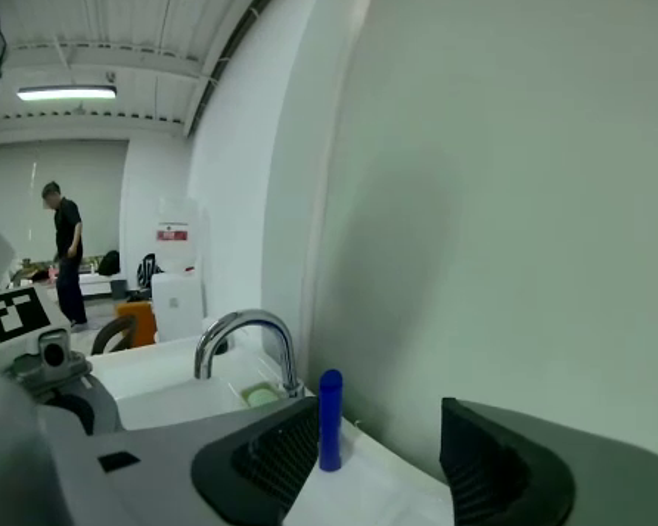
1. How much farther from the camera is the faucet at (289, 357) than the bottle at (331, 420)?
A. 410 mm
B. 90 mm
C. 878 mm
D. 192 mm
B. 90 mm
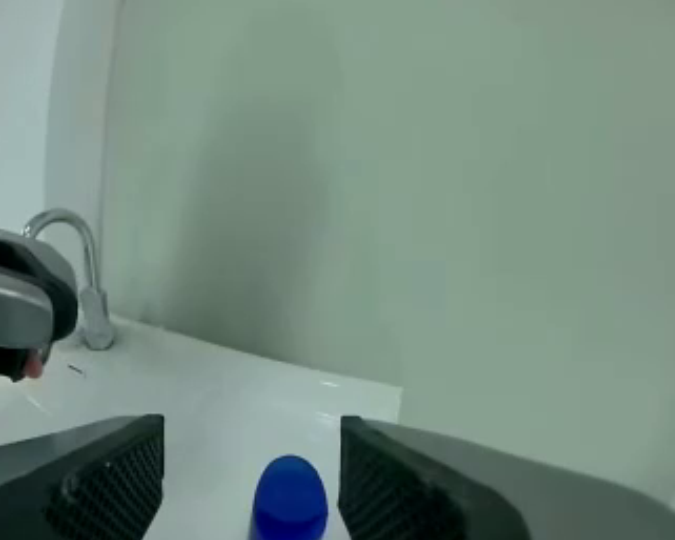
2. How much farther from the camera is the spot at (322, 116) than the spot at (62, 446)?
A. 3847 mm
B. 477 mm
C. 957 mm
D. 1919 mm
B. 477 mm
